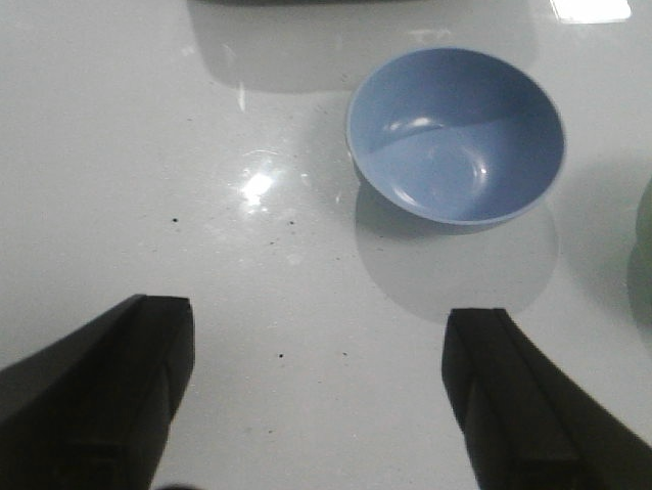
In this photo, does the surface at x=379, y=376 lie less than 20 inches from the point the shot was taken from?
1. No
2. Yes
2.
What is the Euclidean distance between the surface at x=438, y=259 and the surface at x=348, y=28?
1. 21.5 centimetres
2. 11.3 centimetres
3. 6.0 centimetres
1.
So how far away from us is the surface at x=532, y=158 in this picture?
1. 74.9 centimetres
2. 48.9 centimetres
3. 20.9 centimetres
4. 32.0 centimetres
4.
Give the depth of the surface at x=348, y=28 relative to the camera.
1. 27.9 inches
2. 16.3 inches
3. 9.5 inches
2.
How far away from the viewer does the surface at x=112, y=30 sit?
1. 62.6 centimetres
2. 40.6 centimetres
2.
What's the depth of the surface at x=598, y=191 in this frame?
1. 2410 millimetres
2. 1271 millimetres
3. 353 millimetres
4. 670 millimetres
3.
